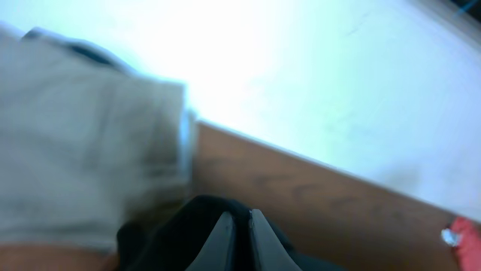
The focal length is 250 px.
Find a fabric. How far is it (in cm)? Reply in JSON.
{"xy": [98, 123], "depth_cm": 31.9}
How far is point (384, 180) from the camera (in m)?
0.66
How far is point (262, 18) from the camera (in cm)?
35.0
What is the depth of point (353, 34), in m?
0.37
